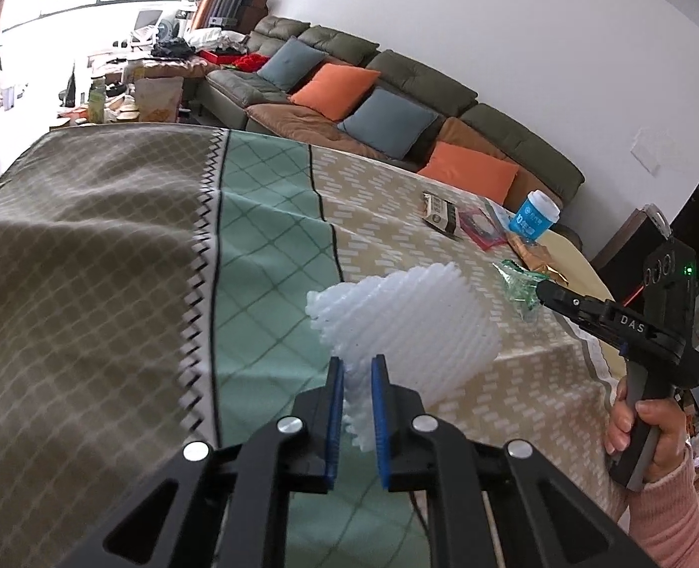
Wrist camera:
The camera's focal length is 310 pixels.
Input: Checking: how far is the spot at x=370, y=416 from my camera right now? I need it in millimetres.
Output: 111
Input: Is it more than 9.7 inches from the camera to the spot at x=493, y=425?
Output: nope
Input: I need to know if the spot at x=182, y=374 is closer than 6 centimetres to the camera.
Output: nope
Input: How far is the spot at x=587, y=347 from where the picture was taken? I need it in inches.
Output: 10.8
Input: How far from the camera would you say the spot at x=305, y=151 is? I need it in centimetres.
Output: 27.6
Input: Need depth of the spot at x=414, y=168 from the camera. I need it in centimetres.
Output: 131.7
